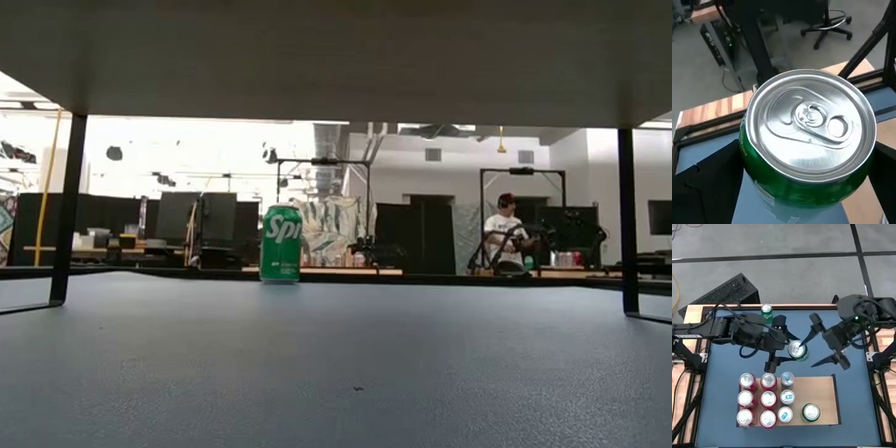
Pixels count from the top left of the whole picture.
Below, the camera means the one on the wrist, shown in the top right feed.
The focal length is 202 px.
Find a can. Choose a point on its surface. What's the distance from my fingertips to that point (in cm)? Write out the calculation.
Where the fingertips would meet: pixel (805, 148), depth ≈ 11.0 cm
Can: pixel (808, 146), depth ≈ 9.6 cm
Forward = object depth − fingertip depth = 9.6 − 11.0 = -1.4 cm
Right of the fingertips ≈ 0.0 cm
Down from the fingertips ≈ -0.3 cm
Straight-line distance = √(forward² + right² + down²) = √((-1.4)² + 0.0² + (-0.3)²) = 1.4 cm
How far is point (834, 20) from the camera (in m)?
2.697
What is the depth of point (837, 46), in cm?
234.7
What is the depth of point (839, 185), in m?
0.095
